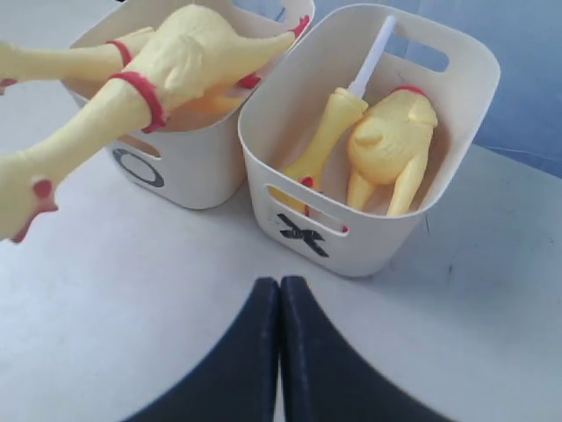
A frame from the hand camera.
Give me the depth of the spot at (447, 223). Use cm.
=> Around 47.7 centimeters.
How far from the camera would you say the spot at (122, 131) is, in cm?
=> The spot at (122, 131) sits about 32.0 centimeters away.
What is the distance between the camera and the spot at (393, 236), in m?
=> It's 0.343 meters away.
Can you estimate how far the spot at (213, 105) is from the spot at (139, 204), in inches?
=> 6.8 inches or so.
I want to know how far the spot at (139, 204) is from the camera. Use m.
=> Roughly 0.485 meters from the viewpoint.
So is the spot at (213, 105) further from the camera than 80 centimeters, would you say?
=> No.
